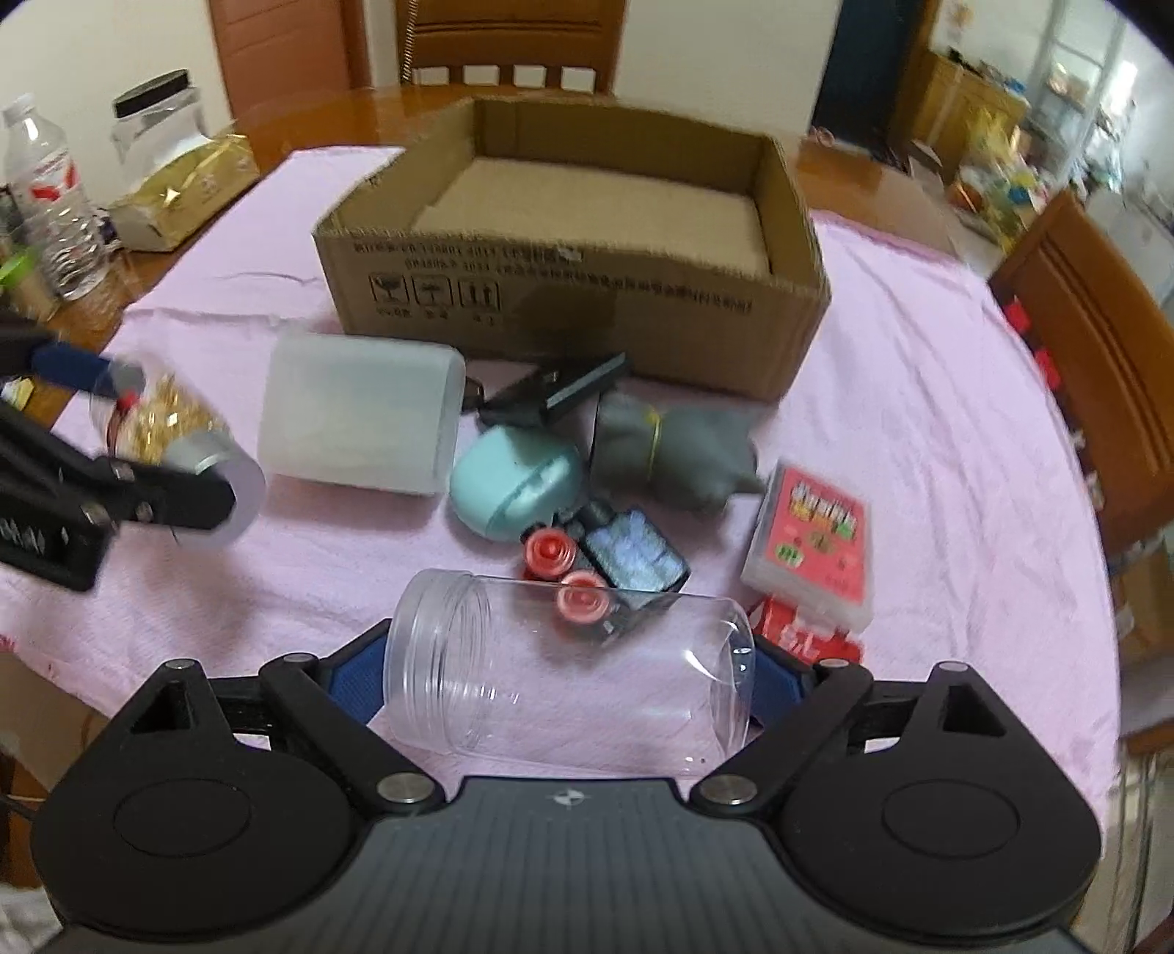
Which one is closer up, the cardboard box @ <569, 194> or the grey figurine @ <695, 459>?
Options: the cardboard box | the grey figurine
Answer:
the grey figurine
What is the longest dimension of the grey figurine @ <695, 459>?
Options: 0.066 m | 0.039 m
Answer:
0.066 m
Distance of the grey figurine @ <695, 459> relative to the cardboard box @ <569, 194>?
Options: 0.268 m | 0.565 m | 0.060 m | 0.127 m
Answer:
0.268 m
